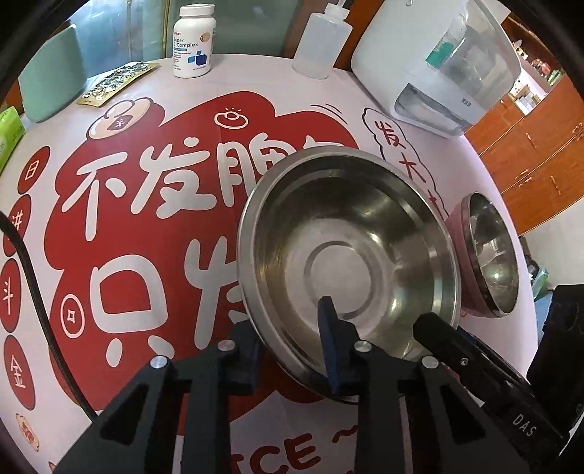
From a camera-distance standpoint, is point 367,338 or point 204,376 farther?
point 367,338

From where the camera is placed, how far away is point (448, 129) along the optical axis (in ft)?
1.01

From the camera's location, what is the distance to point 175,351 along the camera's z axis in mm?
109

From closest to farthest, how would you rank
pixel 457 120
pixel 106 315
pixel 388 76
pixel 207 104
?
pixel 106 315 < pixel 207 104 < pixel 388 76 < pixel 457 120

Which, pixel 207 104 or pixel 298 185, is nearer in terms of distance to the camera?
pixel 298 185

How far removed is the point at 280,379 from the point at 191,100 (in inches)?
10.42

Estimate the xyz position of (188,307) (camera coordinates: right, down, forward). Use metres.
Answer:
(-0.061, 0.036, 0.122)

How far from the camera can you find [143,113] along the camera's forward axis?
0.16 meters

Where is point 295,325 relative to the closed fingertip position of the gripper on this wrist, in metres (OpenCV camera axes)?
(0.003, 0.014, 0.003)

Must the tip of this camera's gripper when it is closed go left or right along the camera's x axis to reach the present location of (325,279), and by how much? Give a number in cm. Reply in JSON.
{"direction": "right", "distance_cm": 2.5}

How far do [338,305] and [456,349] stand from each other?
85 millimetres

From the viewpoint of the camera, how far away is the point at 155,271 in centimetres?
12.3

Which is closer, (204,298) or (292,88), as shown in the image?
(204,298)

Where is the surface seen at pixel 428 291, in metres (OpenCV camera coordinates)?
(0.101, 0.032, 0.140)

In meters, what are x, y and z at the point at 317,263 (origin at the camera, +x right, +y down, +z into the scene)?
(0.019, 0.011, 0.157)

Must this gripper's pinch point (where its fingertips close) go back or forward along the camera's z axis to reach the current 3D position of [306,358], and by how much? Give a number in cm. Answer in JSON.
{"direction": "back", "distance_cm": 4.3}

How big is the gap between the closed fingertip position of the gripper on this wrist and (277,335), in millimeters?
48

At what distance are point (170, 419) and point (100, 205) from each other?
0.15m

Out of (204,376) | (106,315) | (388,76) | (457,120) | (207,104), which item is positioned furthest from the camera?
(457,120)

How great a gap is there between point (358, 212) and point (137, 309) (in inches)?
6.69

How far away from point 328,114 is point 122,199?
23.4cm

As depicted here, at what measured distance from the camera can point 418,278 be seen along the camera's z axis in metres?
0.15

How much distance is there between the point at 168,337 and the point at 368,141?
272mm

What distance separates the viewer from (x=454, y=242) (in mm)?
145

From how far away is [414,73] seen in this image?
189 millimetres

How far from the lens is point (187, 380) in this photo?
61 mm

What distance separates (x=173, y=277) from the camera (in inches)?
4.92
